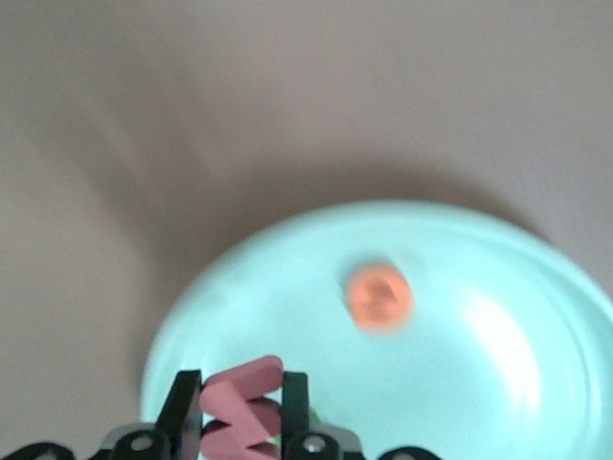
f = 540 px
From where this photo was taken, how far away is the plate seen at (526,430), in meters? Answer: 0.235 metres
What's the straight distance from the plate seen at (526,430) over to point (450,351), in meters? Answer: 0.051 metres
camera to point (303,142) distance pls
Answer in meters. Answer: 0.203 metres
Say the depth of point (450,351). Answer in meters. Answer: 0.225 metres
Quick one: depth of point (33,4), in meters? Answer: 0.188 metres
